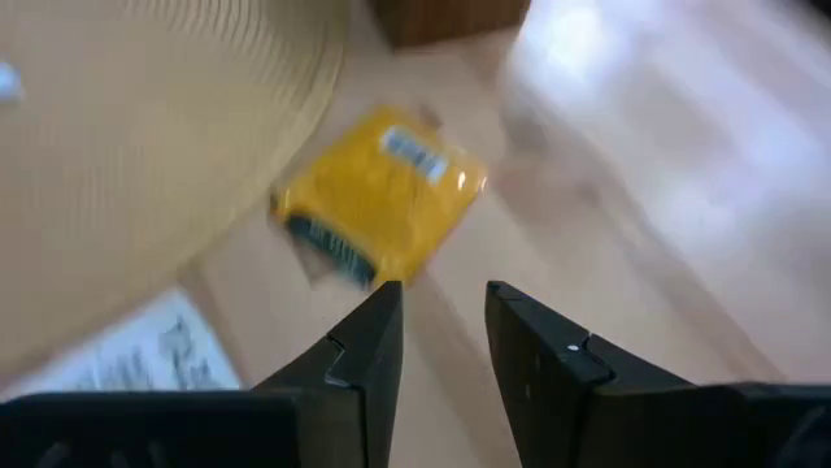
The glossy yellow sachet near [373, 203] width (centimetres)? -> 6.1cm
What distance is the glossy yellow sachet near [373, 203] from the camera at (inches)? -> 6.7in
